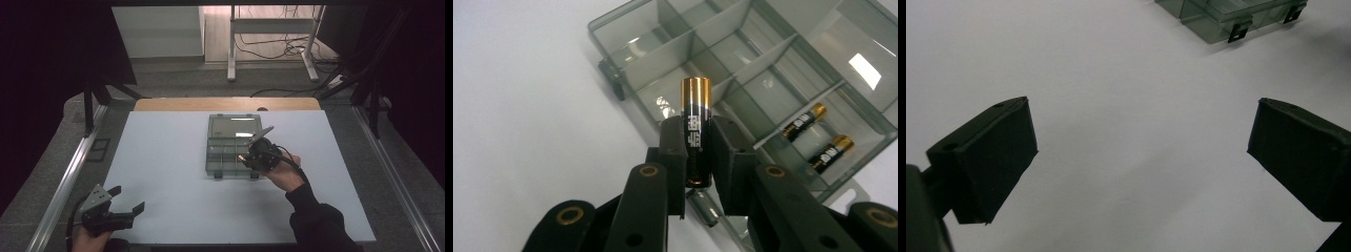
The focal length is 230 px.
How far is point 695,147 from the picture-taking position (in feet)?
0.29

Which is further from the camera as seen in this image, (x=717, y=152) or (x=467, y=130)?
(x=467, y=130)

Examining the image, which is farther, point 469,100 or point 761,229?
point 469,100

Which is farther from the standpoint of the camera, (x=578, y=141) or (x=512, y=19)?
(x=512, y=19)

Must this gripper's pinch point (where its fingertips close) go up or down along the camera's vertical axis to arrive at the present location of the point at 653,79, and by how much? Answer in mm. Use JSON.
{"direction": "up", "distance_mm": 47}

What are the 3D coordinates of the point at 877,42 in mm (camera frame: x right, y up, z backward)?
(195, 80, -218)

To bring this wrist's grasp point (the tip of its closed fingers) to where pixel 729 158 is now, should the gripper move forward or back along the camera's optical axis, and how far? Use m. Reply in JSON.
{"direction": "back", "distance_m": 0.041}

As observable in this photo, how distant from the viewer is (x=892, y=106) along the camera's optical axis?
0.20 m

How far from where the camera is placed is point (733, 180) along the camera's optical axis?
7.0 centimetres

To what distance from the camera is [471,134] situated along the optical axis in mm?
188

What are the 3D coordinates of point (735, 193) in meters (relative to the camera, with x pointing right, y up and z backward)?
(0.019, -0.021, -0.071)

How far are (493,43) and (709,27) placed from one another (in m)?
0.20

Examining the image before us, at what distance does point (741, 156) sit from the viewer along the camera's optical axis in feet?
0.23

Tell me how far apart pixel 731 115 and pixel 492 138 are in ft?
0.66

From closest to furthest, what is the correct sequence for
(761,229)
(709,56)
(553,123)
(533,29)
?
(761,229), (709,56), (553,123), (533,29)

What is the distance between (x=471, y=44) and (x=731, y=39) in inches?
9.62

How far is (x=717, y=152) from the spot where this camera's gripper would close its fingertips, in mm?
30

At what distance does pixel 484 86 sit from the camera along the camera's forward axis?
0.20m

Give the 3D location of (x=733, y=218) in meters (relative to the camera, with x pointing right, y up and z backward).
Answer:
(0.044, -0.071, -0.172)

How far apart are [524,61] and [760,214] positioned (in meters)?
0.23

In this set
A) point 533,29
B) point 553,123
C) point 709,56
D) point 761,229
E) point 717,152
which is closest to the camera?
point 761,229

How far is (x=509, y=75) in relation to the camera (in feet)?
0.67

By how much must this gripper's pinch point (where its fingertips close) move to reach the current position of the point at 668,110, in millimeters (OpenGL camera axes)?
(-14, 19, -84)

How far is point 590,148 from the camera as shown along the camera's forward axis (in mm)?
187

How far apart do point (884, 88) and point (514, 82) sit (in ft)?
1.09

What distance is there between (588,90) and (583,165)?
0.215 ft

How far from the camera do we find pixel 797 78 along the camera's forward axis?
8.07 inches
